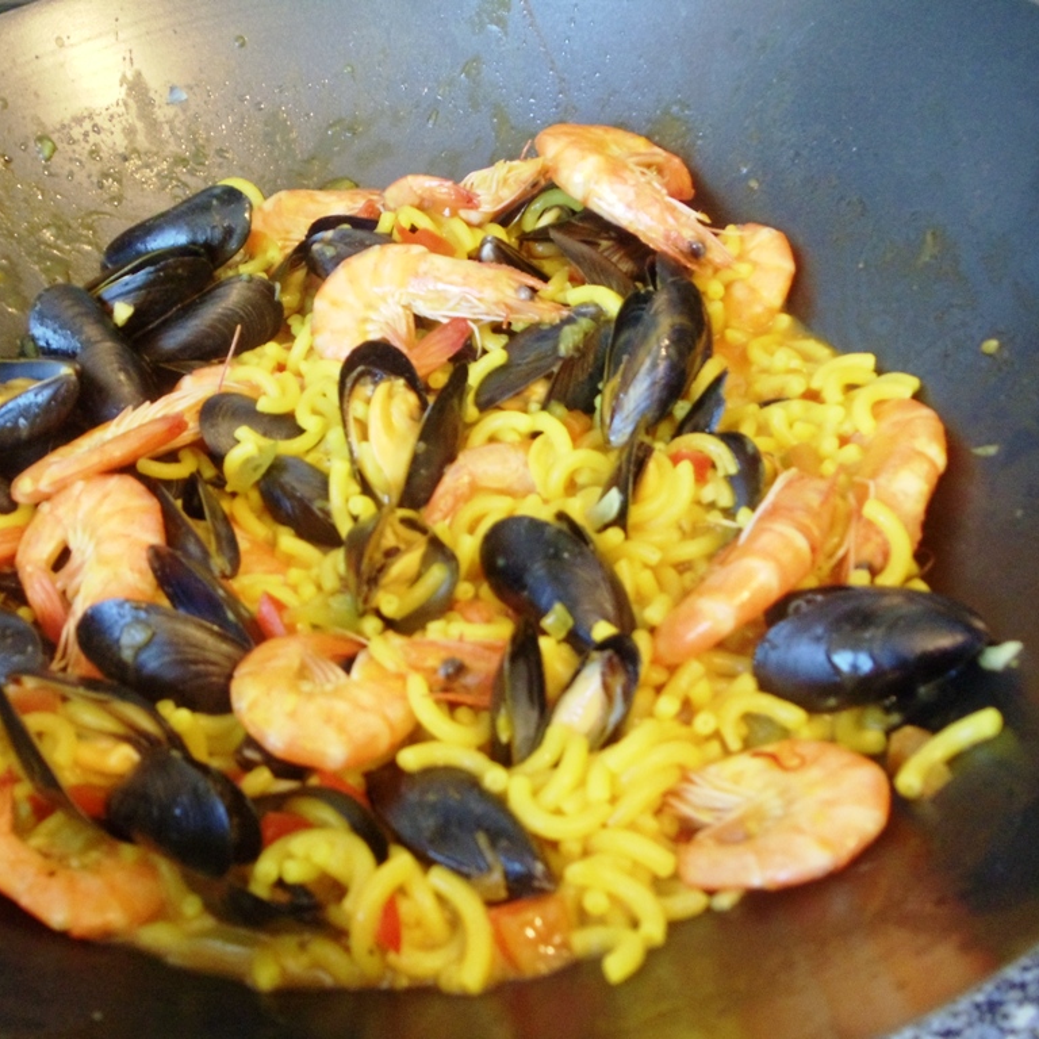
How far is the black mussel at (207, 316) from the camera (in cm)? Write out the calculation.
Endpoints: (133, 347), (278, 293)
Real size ≈ 5.5 cm
Apparent size = sqrt((278 - 133)^2 + (347 - 293)^2) = 155 px
Focal length ≈ 1760 px
Distance = focal length * real size / apparent size = 1760 * 5.5 / 155 = 62.5 cm
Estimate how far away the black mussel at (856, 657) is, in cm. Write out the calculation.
Endpoints: (757, 644), (988, 642)
Real size ≈ 5.7 cm
Apparent size = sqrt((988 - 757)^2 + (644 - 642)^2) = 231 px
Distance = focal length * real size / apparent size = 1760 * 5.7 / 231 = 43.4 cm
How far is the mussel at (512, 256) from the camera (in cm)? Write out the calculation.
Endpoints: (476, 253), (549, 277)
Real size ≈ 2.7 cm
Apparent size = sqrt((549 - 476)^2 + (277 - 253)^2) = 77 px
Distance = focal length * real size / apparent size = 1760 * 2.7 / 77 = 61.7 cm
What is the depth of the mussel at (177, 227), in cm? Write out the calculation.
Endpoints: (105, 271), (249, 197)
Real size ≈ 6.0 cm
Apparent size = sqrt((249 - 105)^2 + (271 - 197)^2) = 162 px
Distance = focal length * real size / apparent size = 1760 * 6.0 / 162 = 65.2 cm
